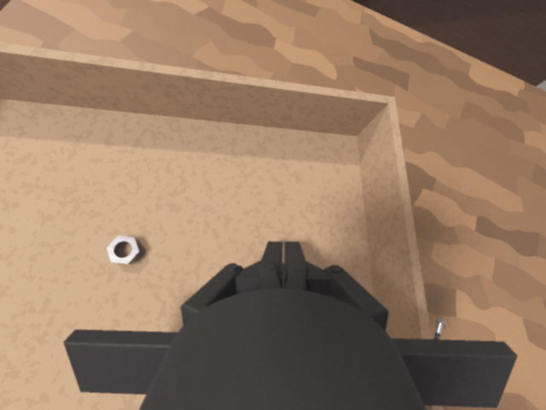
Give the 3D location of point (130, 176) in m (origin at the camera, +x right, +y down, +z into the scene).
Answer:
(-0.079, -0.016, 0.150)

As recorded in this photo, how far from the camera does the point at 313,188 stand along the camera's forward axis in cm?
17.0

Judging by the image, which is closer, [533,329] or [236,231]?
[236,231]

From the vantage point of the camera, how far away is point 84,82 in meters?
0.136

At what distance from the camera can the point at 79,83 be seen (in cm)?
13.6

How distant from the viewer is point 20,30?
0.537ft

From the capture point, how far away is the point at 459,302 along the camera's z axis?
0.563 feet

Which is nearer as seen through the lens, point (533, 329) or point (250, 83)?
point (250, 83)

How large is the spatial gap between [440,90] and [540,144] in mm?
96

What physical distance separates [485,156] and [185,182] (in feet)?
0.728

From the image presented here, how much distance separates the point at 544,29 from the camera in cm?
189.1

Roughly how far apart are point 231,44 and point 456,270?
8.51 inches

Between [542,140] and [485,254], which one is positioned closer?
[485,254]

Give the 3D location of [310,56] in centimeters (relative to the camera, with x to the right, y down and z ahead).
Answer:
(2.8, -11.0, 20.3)

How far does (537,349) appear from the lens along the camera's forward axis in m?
0.173

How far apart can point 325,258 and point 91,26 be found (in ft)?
0.680

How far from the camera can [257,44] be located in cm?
19.6

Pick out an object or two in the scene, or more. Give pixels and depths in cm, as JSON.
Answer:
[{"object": "tray", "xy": [180, 202], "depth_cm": 15.1}, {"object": "bolt", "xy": [439, 328], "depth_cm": 16.1}, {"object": "nut", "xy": [116, 246], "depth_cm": 13.5}]
